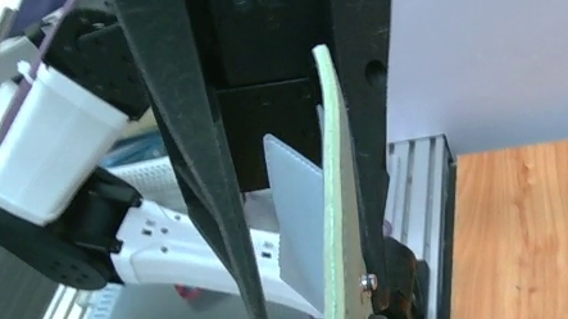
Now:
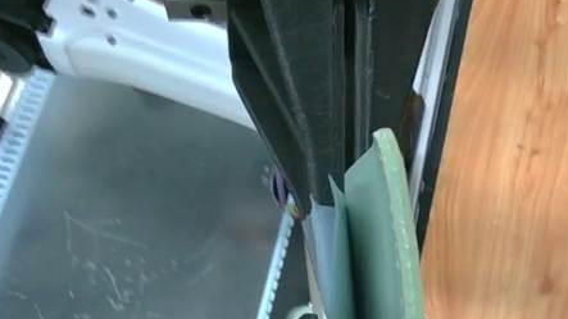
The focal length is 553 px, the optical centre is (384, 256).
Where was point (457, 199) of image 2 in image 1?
out of view
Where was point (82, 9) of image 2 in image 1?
[143, 231]
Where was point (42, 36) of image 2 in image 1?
[115, 255]
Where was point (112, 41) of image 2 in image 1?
[164, 250]
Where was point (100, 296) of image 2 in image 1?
out of view
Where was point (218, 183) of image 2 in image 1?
out of view
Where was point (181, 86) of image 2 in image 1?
[219, 274]
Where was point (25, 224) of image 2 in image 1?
out of view
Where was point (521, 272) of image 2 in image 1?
out of view
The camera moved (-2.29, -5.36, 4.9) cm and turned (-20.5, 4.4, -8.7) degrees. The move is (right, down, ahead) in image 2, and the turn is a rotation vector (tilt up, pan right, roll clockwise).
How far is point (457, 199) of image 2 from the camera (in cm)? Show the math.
Match in image 1: out of view, so can't triangulate
Depth: about 52.3 cm
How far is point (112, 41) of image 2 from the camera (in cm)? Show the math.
Match in image 1: (164, 250)
Lens distortion: small
Corrected for the turn = (164, 250) rotated by (20.5, -4.4, 8.7) degrees = (112, -4)
Parallax in y = -4 - 41 = -45 px
Pixels from centre = -4 - 256 = -260 px
Depth = (focal length * move down - pixels from centre * move ahead) / parallax = (553 * (-5.36) - (-260) * 4.9) / (-45) = (-2964.08 - (-1274)) / (-45) = -1690.08 / (-45) = 37.6 cm
